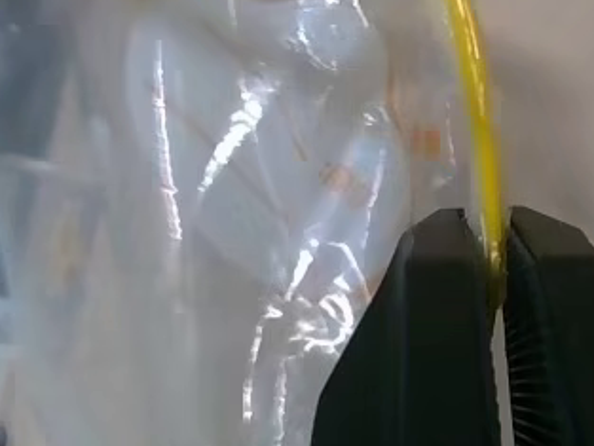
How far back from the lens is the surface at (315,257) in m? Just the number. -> 0.146
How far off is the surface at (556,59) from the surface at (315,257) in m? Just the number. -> 0.059
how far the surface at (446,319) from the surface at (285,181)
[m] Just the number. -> 0.086
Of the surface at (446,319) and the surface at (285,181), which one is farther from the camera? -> surface at (285,181)
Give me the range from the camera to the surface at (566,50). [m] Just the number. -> 0.115
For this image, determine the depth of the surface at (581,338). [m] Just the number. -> 0.067
